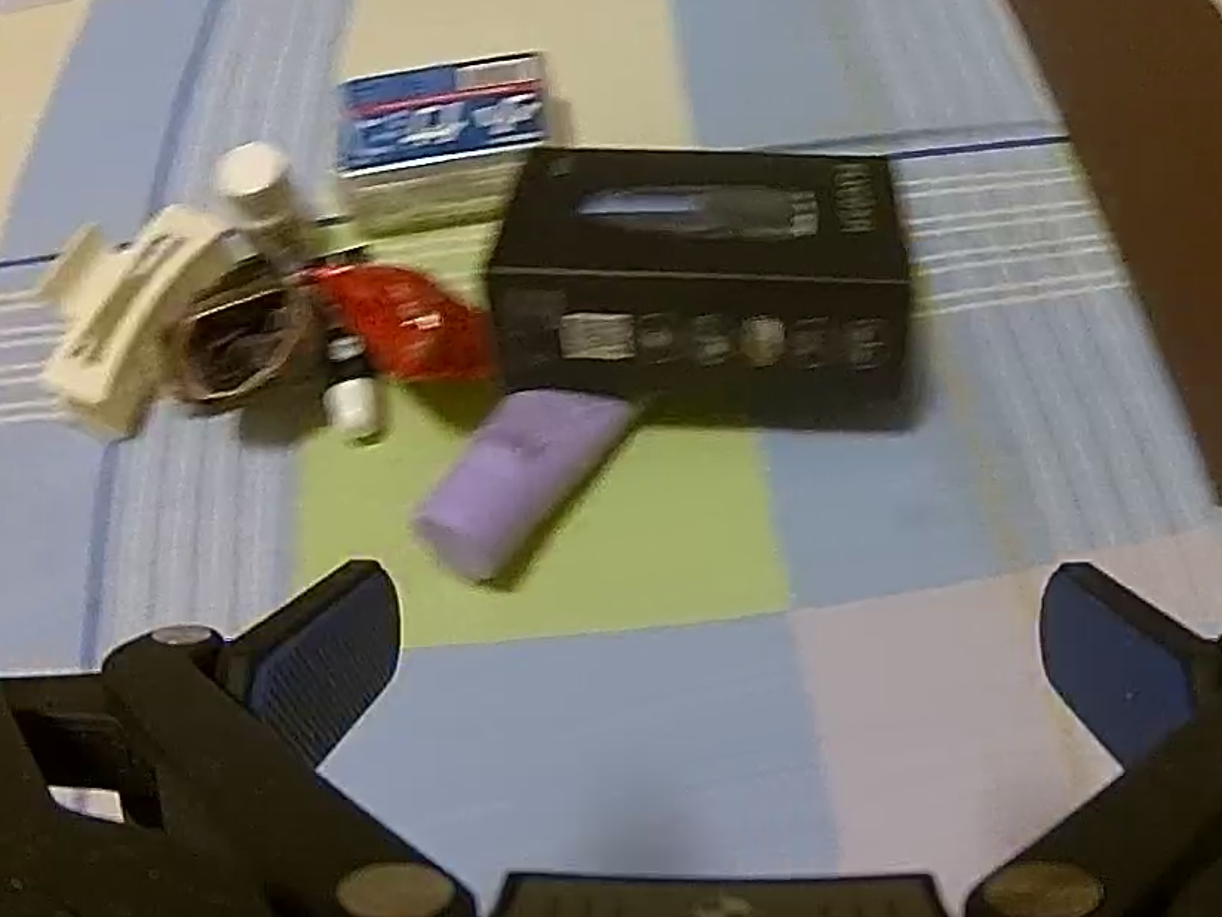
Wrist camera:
The blue card pack stays where it is. Does the small bottle need to be moved left or right to reach it?
right

Is the purple tube wider than 7.4 centimeters in width? Write 1 for yes and 0 for no.
0

From the camera's view, to reach the black carton near (706, 293), which way must the red packet travel horizontally?
right

The purple tube: which way does the small bottle have to move to get there, right or left?
right

